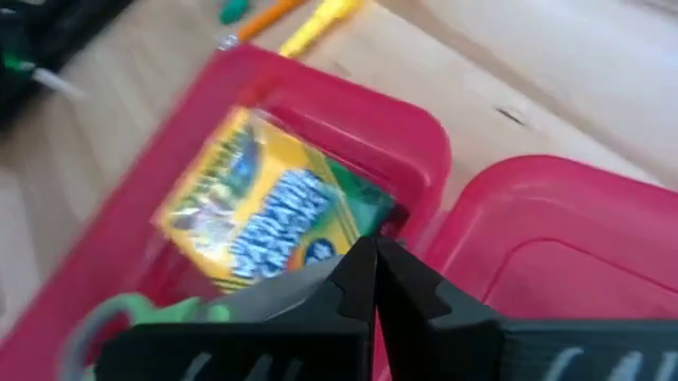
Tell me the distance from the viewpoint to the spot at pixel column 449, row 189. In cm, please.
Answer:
14.7 cm
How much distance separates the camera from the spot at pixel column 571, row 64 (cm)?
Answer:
15.0 cm
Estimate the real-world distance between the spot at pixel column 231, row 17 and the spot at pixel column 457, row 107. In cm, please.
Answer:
16.9 cm
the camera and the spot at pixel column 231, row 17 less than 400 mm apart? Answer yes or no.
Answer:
yes
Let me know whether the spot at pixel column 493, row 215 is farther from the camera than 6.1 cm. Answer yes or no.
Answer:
yes
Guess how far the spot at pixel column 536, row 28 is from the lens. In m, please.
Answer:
0.161 m
